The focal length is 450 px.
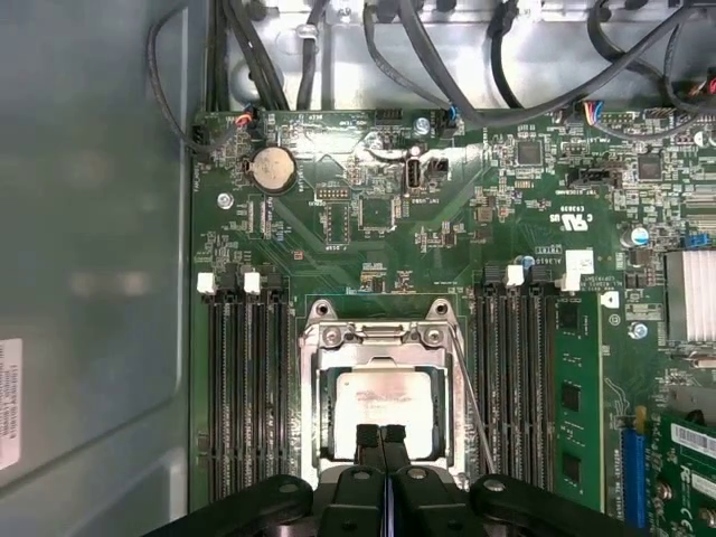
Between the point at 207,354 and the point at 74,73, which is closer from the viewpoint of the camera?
the point at 74,73

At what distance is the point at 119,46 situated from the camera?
15.3 centimetres

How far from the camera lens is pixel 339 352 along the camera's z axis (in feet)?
0.660

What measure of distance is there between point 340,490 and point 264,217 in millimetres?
138

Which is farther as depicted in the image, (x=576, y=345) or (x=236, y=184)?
(x=236, y=184)

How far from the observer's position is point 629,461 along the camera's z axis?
19.9 centimetres

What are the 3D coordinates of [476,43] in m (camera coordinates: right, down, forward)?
(0.063, -0.120, 0.229)

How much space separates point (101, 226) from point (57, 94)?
40 millimetres

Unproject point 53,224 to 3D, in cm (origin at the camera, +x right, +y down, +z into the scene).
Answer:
(-8.1, -1.3, 11.8)

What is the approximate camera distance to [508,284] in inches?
7.59

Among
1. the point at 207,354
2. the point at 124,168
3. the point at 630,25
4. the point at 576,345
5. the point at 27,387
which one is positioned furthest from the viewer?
the point at 630,25

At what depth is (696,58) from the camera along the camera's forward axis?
0.712ft

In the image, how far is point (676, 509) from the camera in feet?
0.578

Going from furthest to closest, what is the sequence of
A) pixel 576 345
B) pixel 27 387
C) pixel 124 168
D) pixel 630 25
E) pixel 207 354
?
pixel 630 25 > pixel 207 354 > pixel 576 345 > pixel 124 168 > pixel 27 387

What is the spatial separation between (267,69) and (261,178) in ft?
0.201

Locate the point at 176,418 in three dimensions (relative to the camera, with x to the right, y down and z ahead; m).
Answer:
(-0.080, 0.065, 0.197)

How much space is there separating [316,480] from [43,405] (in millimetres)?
122

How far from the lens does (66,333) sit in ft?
0.407

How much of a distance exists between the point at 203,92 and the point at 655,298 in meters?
0.244

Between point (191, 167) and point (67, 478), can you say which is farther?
point (191, 167)

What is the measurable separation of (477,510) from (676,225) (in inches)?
7.12

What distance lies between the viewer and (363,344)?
0.661 feet

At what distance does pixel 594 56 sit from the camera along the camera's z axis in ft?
0.751
